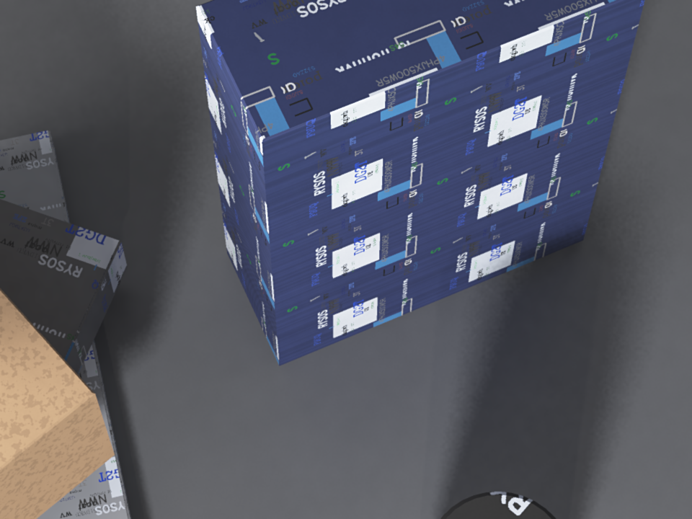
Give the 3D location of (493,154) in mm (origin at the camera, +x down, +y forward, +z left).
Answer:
(-43, 849, -61)

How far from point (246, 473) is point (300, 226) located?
0.513ft

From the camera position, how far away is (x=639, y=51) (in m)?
1.027

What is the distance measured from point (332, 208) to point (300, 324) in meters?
0.109

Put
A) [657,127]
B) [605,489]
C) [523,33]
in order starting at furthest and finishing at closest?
1. [657,127]
2. [605,489]
3. [523,33]

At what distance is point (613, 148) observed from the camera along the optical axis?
1.005 meters

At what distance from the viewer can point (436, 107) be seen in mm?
787

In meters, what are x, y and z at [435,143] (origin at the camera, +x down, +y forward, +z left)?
(-0.046, 0.815, -0.035)

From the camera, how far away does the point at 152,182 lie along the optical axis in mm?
997

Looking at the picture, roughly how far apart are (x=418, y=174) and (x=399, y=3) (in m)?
0.087

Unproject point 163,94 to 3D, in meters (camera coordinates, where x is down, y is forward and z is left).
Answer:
(-0.082, 1.017, 0.090)

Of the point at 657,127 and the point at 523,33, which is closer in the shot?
the point at 523,33

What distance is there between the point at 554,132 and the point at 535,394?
151 mm

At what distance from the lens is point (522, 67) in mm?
789

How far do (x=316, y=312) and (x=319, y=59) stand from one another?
0.183 m

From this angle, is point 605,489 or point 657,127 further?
point 657,127

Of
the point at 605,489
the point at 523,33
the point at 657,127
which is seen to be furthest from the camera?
the point at 657,127

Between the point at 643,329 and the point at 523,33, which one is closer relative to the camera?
the point at 523,33

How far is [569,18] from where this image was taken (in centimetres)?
77.1

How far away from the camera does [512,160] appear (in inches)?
33.97

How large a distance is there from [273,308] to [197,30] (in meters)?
0.196

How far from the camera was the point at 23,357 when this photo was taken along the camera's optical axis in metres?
0.829

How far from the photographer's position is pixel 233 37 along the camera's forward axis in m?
0.767
